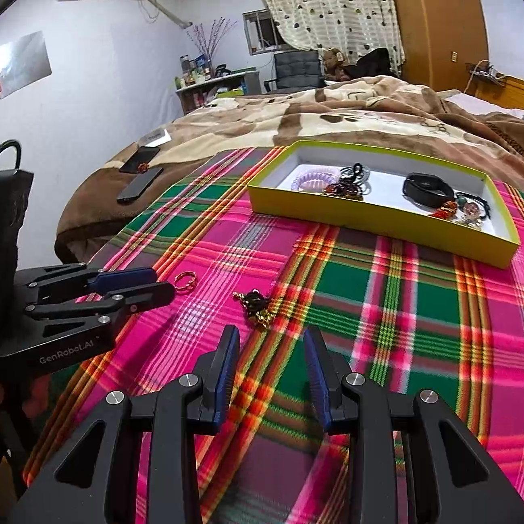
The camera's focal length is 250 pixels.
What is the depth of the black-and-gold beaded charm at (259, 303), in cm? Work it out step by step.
Real size ~ 1.9 cm
Opposite edges: (245, 313), (268, 298)
Size in pixels = sqrt((268 - 245)**2 + (313 - 298)**2) = 27 px
Distance from the camera = focal length * real size / size in pixels = 250 * 1.9 / 27 = 17.6 cm
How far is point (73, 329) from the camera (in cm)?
9.2
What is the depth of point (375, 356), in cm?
13.9
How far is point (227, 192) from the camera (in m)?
0.314
